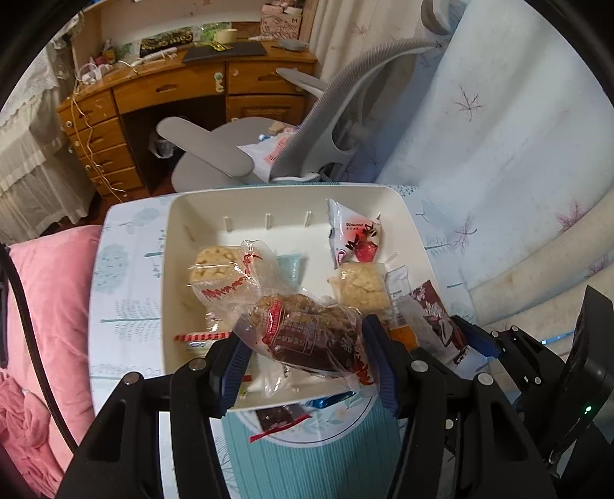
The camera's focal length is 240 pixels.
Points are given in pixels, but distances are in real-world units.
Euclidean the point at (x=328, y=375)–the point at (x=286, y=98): 100.1 centimeters
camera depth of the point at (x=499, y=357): 11.7 centimeters
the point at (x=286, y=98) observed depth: 80.2 centimeters
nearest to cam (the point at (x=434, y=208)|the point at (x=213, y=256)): the point at (x=213, y=256)
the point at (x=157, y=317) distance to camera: 26.0 centimeters
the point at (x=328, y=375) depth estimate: 9.9 centimeters
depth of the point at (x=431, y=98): 30.5 centimeters
